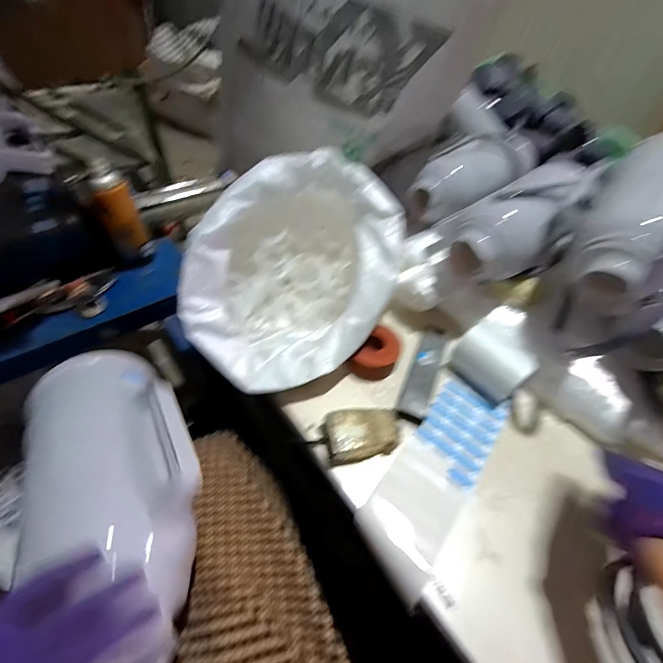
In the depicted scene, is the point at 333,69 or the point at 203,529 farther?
the point at 333,69

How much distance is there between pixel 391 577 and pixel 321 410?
0.773ft

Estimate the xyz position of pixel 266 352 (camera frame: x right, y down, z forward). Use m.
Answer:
(-0.108, 0.035, 0.540)

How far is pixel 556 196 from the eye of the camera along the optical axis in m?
0.527

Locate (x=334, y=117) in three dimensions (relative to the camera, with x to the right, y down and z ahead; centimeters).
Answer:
(0.6, -48.1, 73.4)

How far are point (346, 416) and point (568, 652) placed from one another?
1.257 feet

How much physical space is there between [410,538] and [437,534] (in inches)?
1.50

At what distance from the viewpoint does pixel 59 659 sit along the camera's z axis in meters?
0.223

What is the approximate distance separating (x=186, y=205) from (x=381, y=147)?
0.473m

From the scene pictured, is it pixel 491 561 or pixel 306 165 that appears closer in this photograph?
pixel 491 561

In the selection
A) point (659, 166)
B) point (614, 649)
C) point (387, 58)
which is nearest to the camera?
point (614, 649)

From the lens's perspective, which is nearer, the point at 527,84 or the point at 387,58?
the point at 387,58

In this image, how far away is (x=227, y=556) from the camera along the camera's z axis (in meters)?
0.398

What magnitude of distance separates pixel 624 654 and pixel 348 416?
400mm

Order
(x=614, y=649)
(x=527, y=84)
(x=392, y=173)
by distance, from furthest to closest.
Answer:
1. (x=527, y=84)
2. (x=392, y=173)
3. (x=614, y=649)

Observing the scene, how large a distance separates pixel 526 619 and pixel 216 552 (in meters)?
0.374

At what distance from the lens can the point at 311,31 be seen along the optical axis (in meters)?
0.594

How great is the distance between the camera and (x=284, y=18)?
1.981 ft

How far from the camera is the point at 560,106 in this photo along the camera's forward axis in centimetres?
127.0

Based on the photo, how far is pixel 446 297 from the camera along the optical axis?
667mm

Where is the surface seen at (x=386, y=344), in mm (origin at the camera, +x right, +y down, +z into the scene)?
(97, 22, 572)

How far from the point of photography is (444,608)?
1.264ft

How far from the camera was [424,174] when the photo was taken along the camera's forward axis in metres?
0.716
